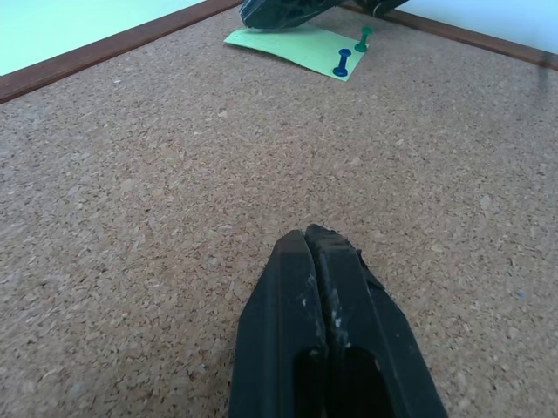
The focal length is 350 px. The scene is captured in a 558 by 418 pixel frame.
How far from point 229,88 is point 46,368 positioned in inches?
5.17

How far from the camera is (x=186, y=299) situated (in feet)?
0.308

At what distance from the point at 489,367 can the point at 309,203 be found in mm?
69

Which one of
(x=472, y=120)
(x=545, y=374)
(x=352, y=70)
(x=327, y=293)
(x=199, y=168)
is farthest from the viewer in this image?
(x=352, y=70)

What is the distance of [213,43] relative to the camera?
0.194m

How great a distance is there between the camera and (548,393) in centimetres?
8.4

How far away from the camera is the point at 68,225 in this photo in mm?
107

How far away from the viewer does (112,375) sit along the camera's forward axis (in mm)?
81

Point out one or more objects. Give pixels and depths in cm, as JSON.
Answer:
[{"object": "blue pushpin", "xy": [342, 62], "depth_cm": 17.8}, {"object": "green pushpin", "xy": [363, 37], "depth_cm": 20.0}]

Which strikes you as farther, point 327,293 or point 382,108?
point 382,108

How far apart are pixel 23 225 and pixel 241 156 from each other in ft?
0.247

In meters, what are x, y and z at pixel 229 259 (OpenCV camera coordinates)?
(-0.015, 0.015, 0.102)

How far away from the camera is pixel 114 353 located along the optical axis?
84mm

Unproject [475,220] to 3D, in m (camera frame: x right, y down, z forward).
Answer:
(0.068, 0.003, 0.118)

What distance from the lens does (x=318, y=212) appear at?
116mm

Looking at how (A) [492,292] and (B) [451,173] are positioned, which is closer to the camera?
(A) [492,292]

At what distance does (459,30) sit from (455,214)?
17.4 centimetres

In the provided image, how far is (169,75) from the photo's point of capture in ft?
0.554
